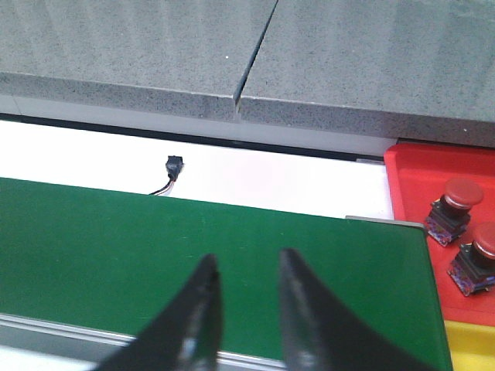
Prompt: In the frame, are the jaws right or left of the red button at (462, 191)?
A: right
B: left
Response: B

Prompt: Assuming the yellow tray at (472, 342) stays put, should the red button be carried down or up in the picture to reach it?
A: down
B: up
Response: A

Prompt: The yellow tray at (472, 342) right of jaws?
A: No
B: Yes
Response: B

